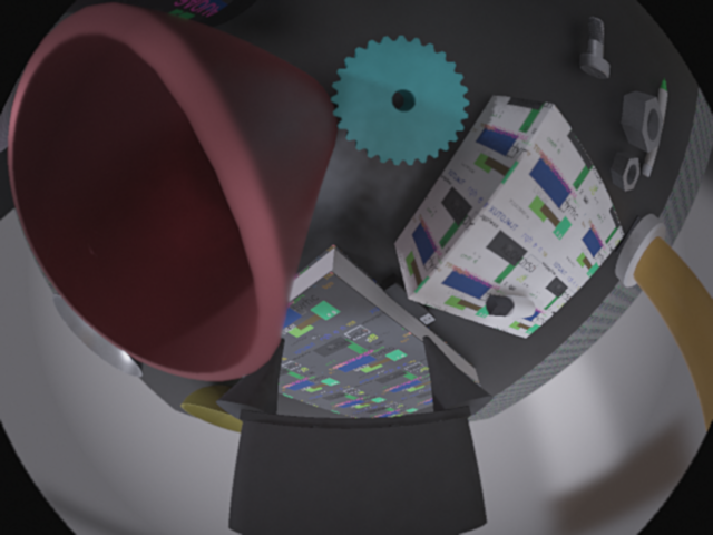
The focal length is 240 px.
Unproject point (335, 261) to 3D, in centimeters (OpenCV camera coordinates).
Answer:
(-1.1, -0.3, 13.0)

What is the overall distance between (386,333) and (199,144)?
15.1cm

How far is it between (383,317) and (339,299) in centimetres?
3.0

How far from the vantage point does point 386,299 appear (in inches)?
6.10

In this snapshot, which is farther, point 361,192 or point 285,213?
point 361,192

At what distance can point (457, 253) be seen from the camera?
8.7 cm

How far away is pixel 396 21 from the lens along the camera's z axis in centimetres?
6.3

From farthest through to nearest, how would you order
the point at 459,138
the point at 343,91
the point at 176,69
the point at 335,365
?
the point at 335,365, the point at 459,138, the point at 343,91, the point at 176,69

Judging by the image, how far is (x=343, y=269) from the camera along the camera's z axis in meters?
0.13

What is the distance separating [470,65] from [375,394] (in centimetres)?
26.8

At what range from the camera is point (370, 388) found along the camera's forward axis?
211mm

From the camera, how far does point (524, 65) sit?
2.67 inches

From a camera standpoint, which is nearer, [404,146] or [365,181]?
[404,146]

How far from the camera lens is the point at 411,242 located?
11.7cm

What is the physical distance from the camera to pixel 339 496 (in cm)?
6.2

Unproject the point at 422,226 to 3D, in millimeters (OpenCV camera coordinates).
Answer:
(32, -20, 112)

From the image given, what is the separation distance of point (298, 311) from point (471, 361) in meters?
0.21

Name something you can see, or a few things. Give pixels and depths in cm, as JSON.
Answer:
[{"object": "gear", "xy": [377, 109], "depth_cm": 7.4}, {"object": "plug", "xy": [400, 297], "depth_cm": 15.0}, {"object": "box", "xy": [510, 219], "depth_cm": 7.7}, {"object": "mug", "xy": [167, 185], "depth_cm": 6.7}, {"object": "book", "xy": [354, 343], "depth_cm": 15.8}, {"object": "bowl", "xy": [208, 401], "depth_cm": 22.6}]
